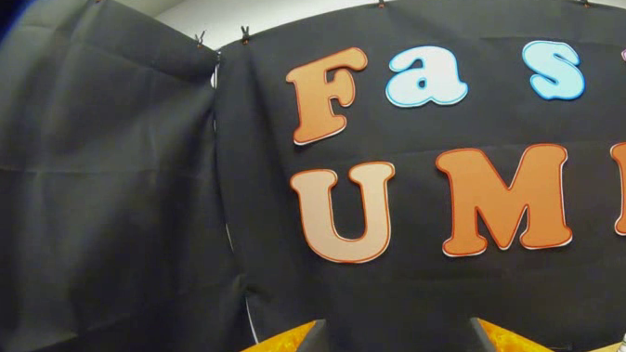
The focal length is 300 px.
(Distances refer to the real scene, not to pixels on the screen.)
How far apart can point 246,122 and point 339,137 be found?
0.390 meters

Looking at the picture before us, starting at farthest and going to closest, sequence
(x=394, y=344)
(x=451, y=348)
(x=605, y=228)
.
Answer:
(x=394, y=344) → (x=451, y=348) → (x=605, y=228)

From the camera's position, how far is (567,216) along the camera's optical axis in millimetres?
539

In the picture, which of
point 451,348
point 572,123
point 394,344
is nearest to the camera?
point 572,123

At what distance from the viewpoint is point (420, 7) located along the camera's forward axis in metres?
0.829

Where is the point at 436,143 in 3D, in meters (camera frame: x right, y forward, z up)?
(0.327, 0.744, 0.105)

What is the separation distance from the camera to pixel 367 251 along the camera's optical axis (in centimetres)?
80.9

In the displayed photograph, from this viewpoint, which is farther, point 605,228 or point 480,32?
point 480,32

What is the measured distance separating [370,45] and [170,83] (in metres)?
0.713

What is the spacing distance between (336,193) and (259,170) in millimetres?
320

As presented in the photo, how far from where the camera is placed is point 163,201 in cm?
81.2

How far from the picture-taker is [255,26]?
122.4cm

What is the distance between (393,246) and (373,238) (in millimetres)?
62

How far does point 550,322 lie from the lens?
509mm

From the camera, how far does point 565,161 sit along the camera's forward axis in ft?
1.833

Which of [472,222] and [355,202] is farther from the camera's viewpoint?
[355,202]

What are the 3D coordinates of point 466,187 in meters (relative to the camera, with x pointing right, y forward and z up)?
(0.389, 0.683, -0.027)

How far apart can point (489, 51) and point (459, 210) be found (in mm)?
552

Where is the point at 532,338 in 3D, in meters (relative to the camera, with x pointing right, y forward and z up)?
(0.569, 0.526, -0.508)

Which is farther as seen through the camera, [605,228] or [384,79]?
[384,79]

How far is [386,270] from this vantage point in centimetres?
77.1

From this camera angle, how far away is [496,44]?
69.1 centimetres

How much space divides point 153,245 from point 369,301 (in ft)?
2.142
